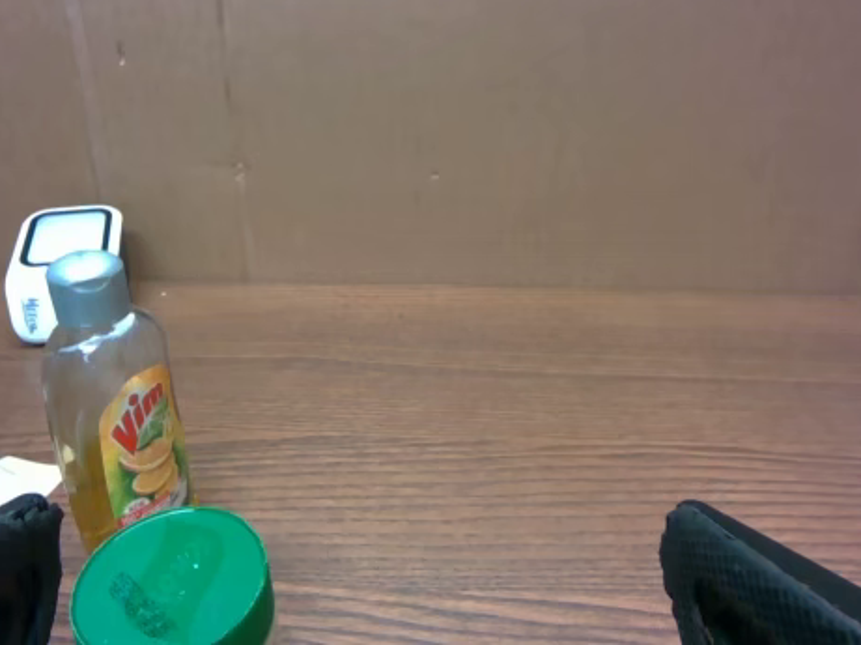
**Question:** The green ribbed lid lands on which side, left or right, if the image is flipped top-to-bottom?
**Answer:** Left

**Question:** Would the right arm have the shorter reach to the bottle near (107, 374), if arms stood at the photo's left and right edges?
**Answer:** No

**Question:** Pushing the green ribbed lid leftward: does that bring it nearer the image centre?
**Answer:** No

